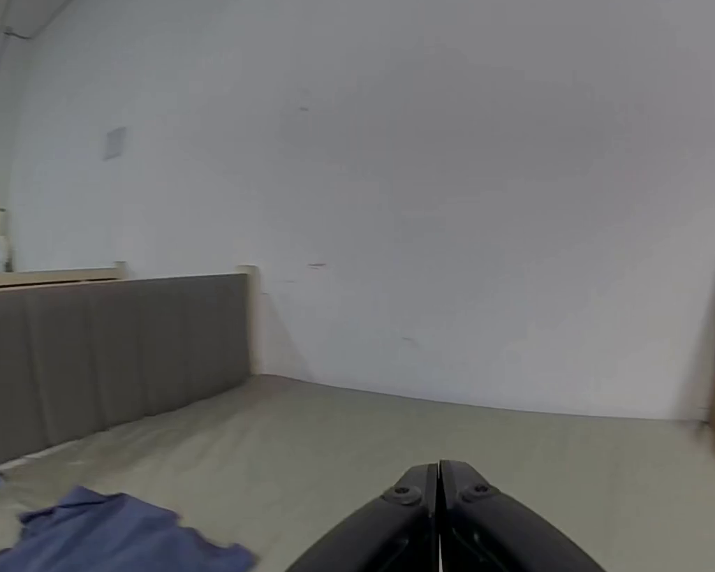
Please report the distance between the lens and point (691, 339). About 82.7 centimeters
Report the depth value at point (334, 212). About 129.8 centimeters
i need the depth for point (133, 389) About 93.8 centimeters
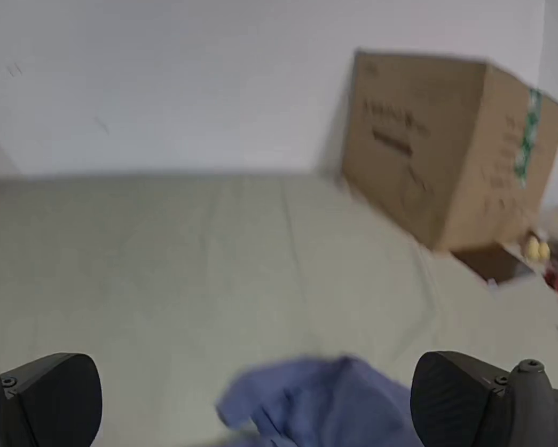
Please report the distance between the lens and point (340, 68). About 103.7 centimeters
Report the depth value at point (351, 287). About 59.0 centimeters
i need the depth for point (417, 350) About 45.6 centimeters
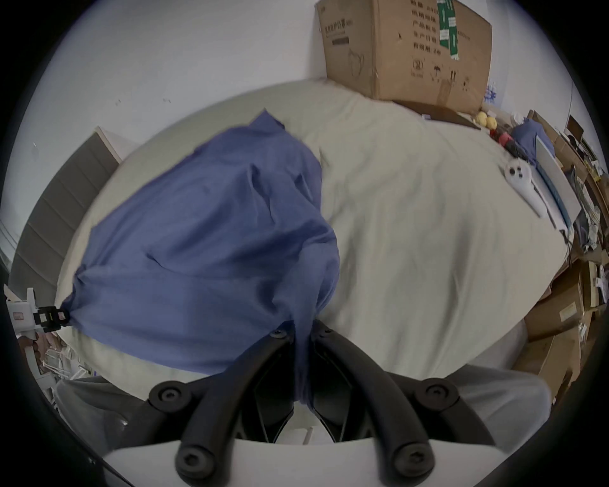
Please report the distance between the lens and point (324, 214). About 18.7 centimeters
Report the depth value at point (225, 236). About 18.0 centimeters
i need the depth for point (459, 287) About 12.4 centimeters
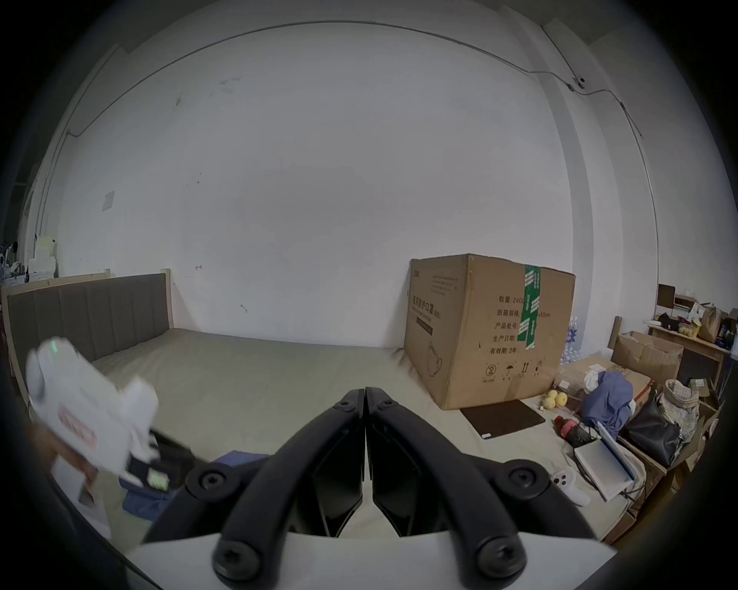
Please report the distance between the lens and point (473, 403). About 62.6 centimeters
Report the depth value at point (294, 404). About 59.5 centimeters
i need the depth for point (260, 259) About 109.3 centimeters
